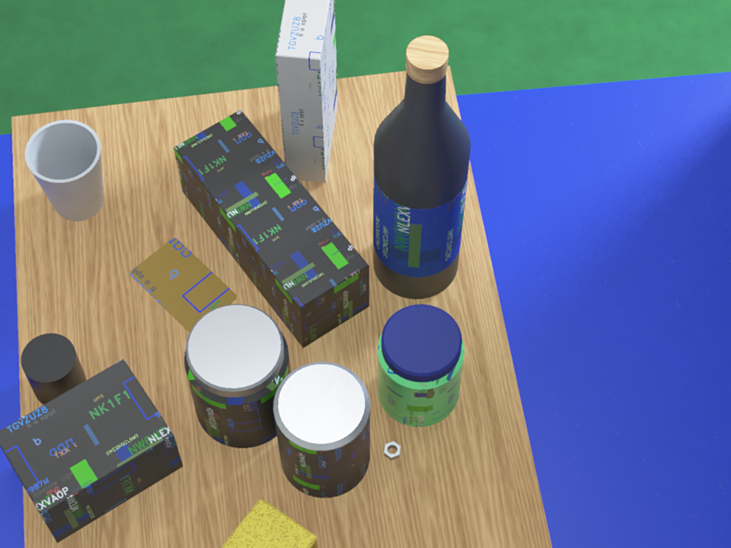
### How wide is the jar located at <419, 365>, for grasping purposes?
It measures about 0.07 m.

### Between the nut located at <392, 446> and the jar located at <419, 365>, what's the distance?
About 0.10 m apart.

